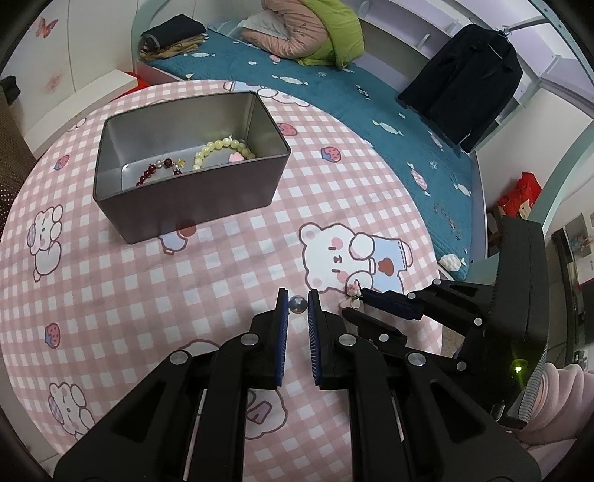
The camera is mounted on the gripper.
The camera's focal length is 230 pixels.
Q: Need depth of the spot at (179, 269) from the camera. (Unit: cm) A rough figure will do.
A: Relative to the camera, the spot at (179, 269) sits at a depth of 16cm.
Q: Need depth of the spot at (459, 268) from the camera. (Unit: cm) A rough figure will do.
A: Relative to the camera, the spot at (459, 268) sits at a depth of 65cm.
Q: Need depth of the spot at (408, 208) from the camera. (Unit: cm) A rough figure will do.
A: Relative to the camera, the spot at (408, 208) sits at a depth of 27cm.
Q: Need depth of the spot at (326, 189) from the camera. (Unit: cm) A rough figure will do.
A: Relative to the camera, the spot at (326, 189) sits at a depth of 24cm.
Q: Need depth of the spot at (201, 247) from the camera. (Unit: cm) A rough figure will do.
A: Relative to the camera, the spot at (201, 247) sits at a depth of 18cm.
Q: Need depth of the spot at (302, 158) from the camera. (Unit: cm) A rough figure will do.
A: Relative to the camera, the spot at (302, 158) sits at a depth of 25cm.
